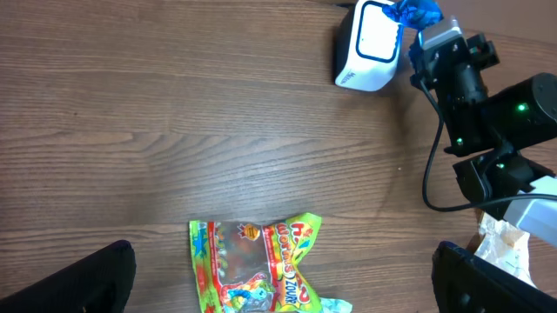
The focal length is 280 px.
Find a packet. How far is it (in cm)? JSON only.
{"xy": [248, 255], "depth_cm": 35.8}
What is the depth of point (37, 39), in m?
0.371
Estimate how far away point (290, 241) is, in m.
0.380
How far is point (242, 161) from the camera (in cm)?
41.9
